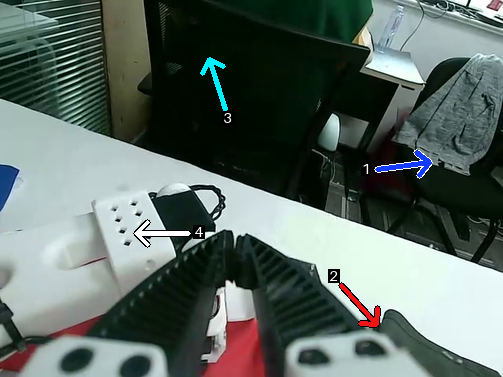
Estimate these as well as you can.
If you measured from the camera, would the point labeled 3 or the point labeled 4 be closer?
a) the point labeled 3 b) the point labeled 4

b

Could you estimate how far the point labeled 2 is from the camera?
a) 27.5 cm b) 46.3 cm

b

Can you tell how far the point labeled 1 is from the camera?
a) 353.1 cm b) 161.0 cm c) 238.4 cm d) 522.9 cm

b

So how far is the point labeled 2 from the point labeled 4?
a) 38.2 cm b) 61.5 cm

a

